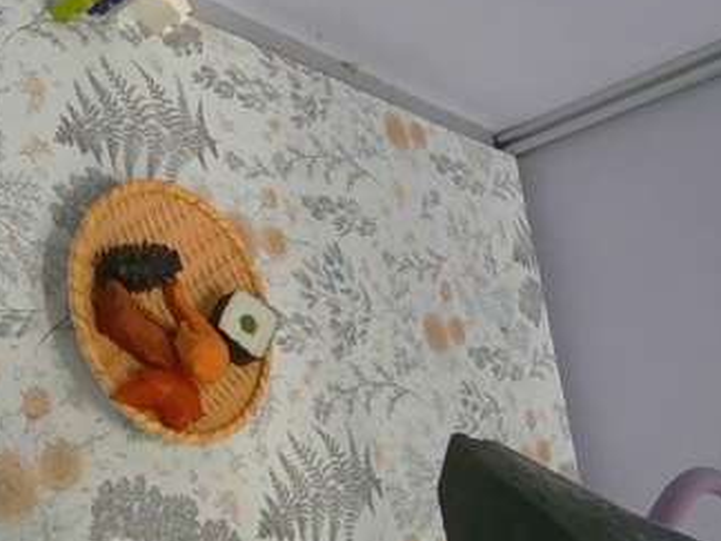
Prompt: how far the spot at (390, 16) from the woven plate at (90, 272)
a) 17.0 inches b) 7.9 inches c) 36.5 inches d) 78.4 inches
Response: a) 17.0 inches

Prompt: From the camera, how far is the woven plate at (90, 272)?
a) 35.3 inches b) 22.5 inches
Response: b) 22.5 inches

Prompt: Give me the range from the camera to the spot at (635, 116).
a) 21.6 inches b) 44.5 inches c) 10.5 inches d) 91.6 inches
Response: b) 44.5 inches

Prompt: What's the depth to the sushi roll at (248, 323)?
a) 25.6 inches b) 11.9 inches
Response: a) 25.6 inches

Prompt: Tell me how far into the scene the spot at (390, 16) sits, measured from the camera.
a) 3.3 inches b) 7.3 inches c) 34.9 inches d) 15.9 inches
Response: c) 34.9 inches

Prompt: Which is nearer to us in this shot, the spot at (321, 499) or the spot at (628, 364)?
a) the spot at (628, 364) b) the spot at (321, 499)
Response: b) the spot at (321, 499)

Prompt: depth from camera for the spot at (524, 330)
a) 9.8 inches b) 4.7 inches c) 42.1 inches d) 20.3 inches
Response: c) 42.1 inches

